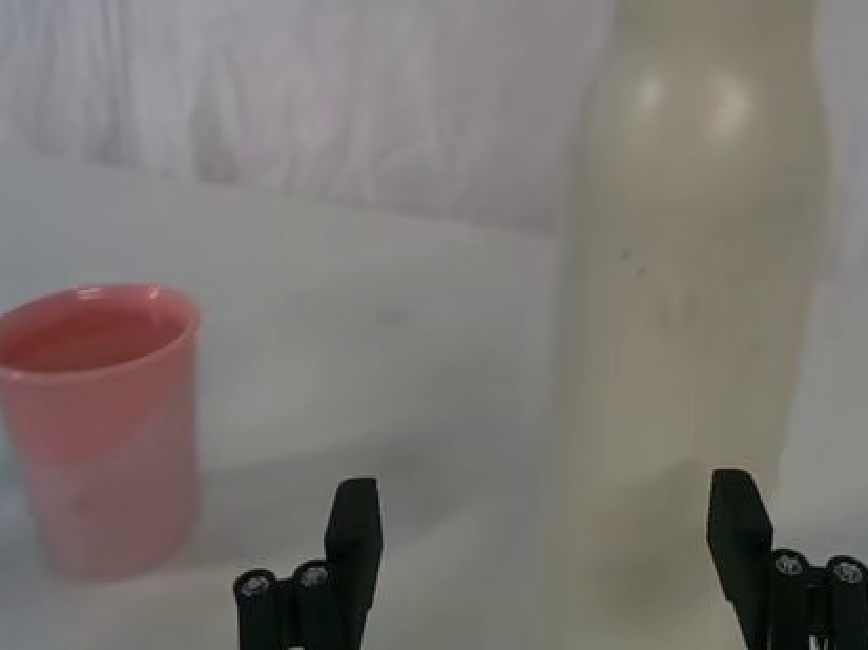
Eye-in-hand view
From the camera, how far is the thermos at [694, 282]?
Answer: About 18.3 cm
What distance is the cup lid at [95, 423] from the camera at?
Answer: About 25.5 cm
